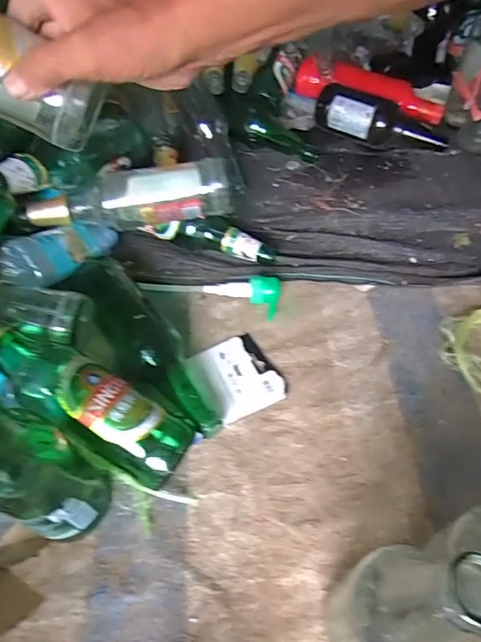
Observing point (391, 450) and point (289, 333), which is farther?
point (289, 333)

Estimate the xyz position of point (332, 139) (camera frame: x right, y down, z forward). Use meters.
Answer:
(0.165, -0.321, 0.786)

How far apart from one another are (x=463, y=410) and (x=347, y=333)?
0.519ft

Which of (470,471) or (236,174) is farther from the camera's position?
(236,174)

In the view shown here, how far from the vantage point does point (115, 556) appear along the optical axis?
0.432 m

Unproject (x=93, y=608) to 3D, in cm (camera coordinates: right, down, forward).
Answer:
(-12.5, 24.7, 40.6)

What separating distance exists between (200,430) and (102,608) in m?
0.168

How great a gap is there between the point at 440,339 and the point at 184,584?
1.249 ft

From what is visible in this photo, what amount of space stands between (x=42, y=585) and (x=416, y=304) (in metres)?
0.502

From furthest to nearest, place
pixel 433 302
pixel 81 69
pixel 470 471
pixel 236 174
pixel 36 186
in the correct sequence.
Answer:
pixel 236 174
pixel 433 302
pixel 36 186
pixel 470 471
pixel 81 69

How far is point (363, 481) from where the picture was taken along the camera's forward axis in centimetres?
44.2

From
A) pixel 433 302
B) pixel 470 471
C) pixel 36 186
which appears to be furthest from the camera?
pixel 433 302

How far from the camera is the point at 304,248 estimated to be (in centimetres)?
64.3

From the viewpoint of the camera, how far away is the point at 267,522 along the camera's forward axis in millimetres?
430

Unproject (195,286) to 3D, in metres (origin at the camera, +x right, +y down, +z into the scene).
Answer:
(-0.058, -0.046, 0.617)

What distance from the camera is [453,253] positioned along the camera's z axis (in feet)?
2.013

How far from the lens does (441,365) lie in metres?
0.518

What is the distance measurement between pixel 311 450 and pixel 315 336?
147 millimetres

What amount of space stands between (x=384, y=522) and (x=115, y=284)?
15.98 inches

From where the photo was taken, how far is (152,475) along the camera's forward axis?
1.434 ft

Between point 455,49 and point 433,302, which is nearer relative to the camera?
point 433,302

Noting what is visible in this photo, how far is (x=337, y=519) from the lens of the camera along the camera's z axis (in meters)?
0.422

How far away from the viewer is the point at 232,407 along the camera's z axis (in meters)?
0.501
